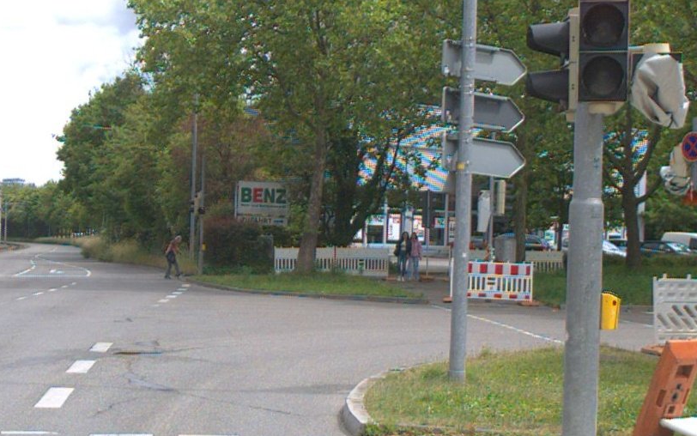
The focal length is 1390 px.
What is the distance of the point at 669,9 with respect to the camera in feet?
113

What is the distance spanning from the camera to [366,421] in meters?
11.1

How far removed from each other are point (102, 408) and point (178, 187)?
4730cm

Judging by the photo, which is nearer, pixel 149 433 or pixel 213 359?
pixel 149 433

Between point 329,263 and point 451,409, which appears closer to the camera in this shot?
point 451,409

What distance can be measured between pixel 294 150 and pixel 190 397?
36700mm

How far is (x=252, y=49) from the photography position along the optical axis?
44675 millimetres

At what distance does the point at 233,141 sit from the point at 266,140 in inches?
84.1

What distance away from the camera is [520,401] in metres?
12.6

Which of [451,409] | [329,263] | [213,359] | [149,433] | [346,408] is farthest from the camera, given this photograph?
[329,263]

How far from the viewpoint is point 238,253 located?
55.2 meters

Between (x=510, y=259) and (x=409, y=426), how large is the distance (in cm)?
3285

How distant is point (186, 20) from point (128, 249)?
37.1 m

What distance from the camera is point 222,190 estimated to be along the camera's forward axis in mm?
57713

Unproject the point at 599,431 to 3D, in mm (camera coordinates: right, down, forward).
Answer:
(1984, 1616, 11262)

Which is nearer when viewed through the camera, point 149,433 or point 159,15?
point 149,433

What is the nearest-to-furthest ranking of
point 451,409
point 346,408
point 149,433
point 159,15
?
point 149,433, point 451,409, point 346,408, point 159,15

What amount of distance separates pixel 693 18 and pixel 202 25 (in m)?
13.9

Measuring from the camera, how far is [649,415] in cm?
1095

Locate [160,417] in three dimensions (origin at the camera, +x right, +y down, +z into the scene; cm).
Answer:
(-163, 165, 1189)

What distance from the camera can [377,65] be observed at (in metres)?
41.5

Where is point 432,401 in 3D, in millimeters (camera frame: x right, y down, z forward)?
(729, 1530, 12280)

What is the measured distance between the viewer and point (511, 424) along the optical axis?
37.1 ft
